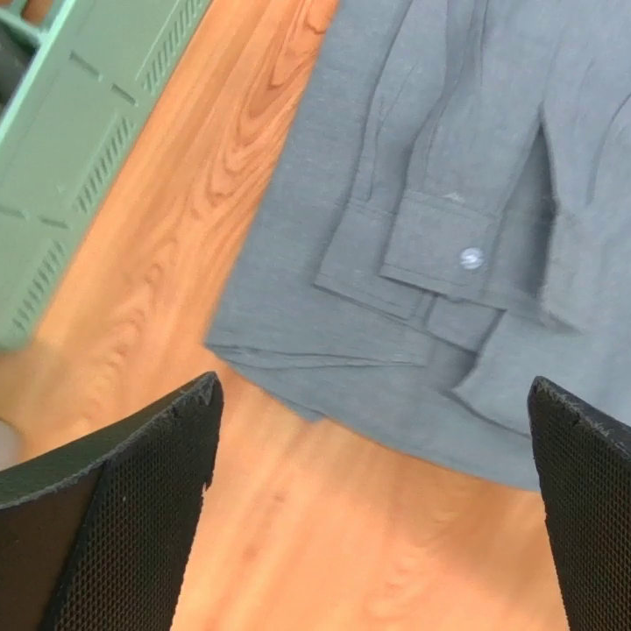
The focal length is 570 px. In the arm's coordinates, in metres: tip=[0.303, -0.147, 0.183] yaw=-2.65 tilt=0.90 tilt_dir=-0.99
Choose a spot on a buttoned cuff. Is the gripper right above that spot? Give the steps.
Buttoned cuff: at (443, 235)
Where the gripper would land: (410, 362)
Error right in the image ≈ 0.017 m
Error up in the image ≈ 0.070 m
Image right, in the arm's axes = (cos(yaw), sin(yaw)) = (cos(-2.65), sin(-2.65)) = (-0.882, -0.472)
Image up, in the arm's axes = (-sin(yaw), cos(yaw)) = (0.472, -0.882)
Move = error right × image right + error up × image up = 0.017 × (-0.882, -0.472) + 0.070 × (0.472, -0.882) = (0.018, -0.070) m
Goal = tip + move = (0.303, -0.147) + (0.018, -0.070) = (0.321, -0.217) m
Distance to move = √(0.018² + (-0.070)²) = 0.072 m
Lined up (within 0.02 m)? 0.072 ≥ 0.02, so no
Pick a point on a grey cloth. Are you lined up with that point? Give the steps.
Grey cloth: at (537, 138)
Where the gripper would land: (410, 362)
Error right in the image ≈ 0.069 m
Error up in the image ≈ 0.124 m
Image right, in the arm's axes = (cos(yaw), sin(yaw)) = (cos(-2.65), sin(-2.65)) = (-0.882, -0.472)
Image up, in the arm's axes = (-sin(yaw), cos(yaw)) = (0.472, -0.882)
Move = error right × image right + error up × image up = 0.069 × (-0.882, -0.472) + 0.124 × (0.472, -0.882) = (-0.002, -0.142) m
Goal = tip + move = (0.303, -0.147) + (-0.002, -0.142) = (0.301, -0.289) m
Distance to move = √((-0.002)² + (-0.142)²) = 0.142 m
Lined up (within 0.02 m)? 0.142 ≥ 0.02, so no
